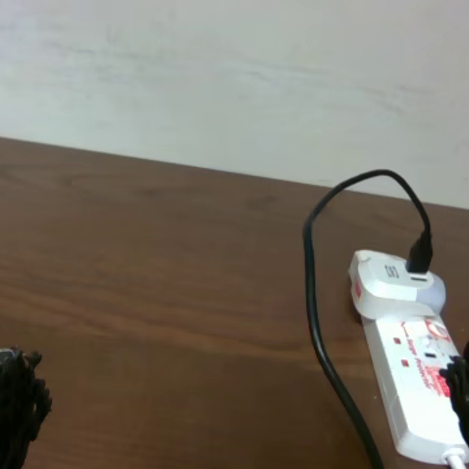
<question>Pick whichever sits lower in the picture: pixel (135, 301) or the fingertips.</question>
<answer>the fingertips</answer>
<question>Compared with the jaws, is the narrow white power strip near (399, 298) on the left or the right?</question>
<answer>right</answer>
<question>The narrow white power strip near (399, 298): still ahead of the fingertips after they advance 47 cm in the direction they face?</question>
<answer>no</answer>
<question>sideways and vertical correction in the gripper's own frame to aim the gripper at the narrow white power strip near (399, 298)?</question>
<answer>13.2 cm right / 11.9 cm down</answer>
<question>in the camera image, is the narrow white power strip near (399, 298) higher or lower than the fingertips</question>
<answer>higher</answer>
